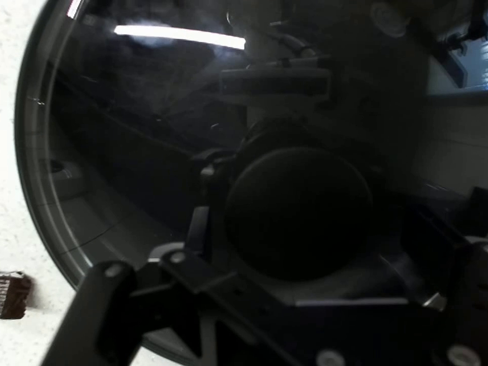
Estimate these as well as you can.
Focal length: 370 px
estimated width of the round black knob = 5.2 cm.
